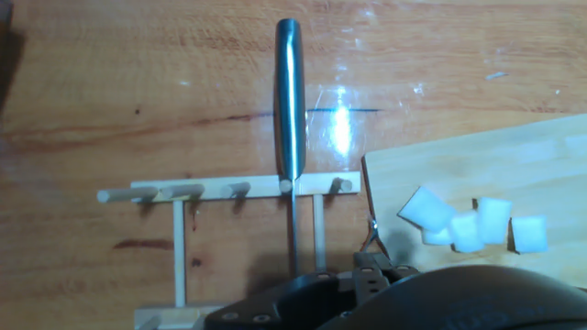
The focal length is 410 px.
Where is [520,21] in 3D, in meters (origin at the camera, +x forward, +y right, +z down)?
(0.399, 0.212, -0.139)

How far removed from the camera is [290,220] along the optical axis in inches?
15.63

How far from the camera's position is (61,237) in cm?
40.0

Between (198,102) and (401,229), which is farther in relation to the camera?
(198,102)

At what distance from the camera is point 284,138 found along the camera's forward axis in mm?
354

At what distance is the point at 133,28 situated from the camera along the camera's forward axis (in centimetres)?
40.7

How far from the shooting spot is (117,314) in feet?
1.299

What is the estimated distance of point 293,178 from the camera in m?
0.363

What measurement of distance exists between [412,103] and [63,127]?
338mm

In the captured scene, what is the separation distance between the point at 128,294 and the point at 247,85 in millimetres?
230

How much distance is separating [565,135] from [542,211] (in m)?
0.072

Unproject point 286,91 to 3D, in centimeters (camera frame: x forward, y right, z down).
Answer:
(34.6, -1.1, -6.3)

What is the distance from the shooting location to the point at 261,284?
39.5cm

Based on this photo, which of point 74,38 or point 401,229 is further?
point 74,38

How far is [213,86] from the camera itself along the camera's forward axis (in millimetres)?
404

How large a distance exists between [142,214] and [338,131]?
0.672 ft

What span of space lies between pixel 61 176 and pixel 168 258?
5.12 inches

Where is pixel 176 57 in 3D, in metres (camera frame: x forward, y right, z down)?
(0.405, -0.120, -0.107)

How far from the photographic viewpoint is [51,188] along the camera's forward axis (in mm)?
402

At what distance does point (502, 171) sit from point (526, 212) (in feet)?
0.137

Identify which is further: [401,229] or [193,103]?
[193,103]
